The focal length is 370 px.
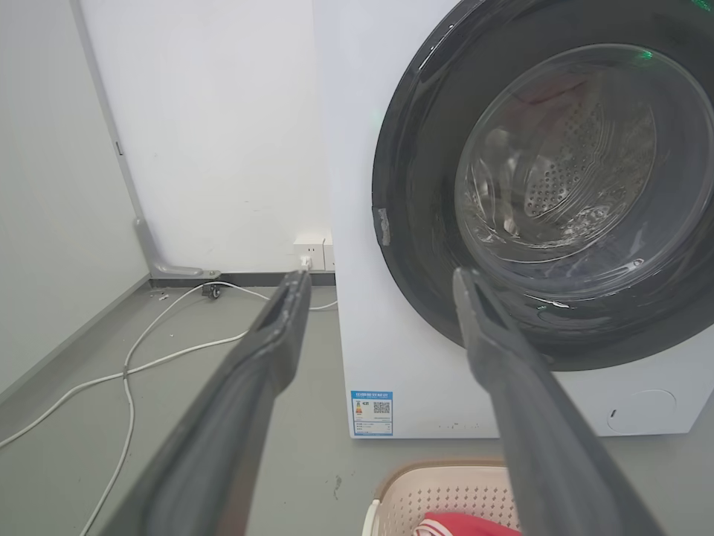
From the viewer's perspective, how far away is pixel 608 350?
470 millimetres

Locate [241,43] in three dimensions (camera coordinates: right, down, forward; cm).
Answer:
(-29.0, -56.2, 91.4)

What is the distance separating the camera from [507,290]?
1.579ft

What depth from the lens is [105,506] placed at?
62.7 centimetres

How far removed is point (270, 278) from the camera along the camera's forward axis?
126.6 centimetres

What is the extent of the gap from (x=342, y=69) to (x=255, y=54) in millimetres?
676

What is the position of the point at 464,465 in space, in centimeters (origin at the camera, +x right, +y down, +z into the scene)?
(14.5, 26.7, 48.5)

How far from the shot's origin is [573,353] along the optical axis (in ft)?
1.579

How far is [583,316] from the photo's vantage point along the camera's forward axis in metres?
0.468

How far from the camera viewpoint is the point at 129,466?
27.92 inches

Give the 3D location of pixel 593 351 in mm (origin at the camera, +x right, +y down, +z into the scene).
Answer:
(325, 115, 475)

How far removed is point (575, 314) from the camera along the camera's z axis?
1.542 feet

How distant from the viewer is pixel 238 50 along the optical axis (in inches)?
36.35
